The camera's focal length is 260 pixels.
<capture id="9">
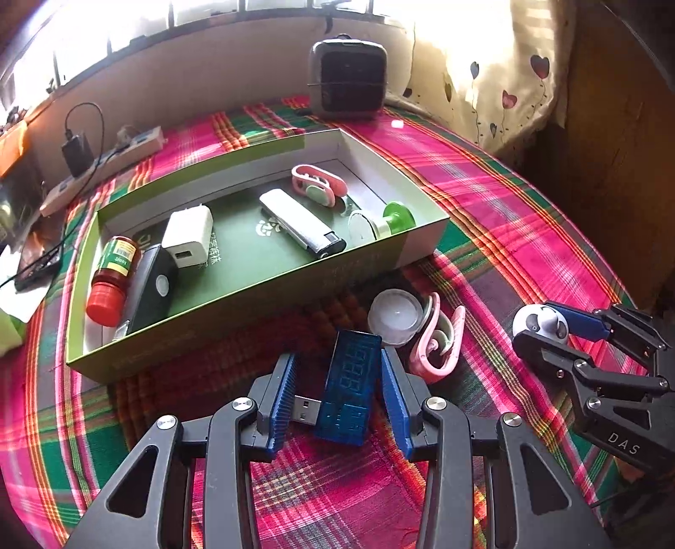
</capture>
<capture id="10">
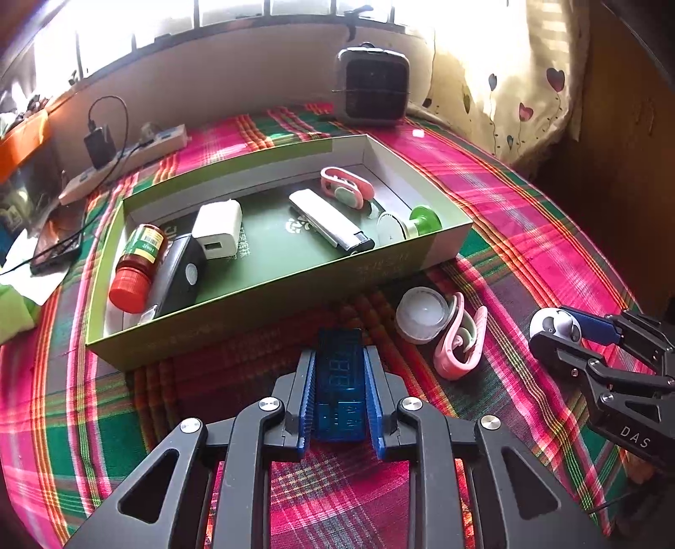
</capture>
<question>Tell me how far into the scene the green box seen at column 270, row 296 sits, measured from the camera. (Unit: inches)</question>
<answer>About 4.6 inches from the camera.</answer>
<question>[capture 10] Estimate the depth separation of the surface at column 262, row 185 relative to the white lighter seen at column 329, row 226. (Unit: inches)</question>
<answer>The surface at column 262, row 185 is farther by 1.7 inches.</answer>
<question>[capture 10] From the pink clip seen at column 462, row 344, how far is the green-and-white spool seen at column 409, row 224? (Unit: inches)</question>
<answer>My estimate is 3.1 inches.</answer>
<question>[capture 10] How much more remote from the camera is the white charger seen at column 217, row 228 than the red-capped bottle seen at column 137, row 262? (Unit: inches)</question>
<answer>It's 1.1 inches deeper.</answer>
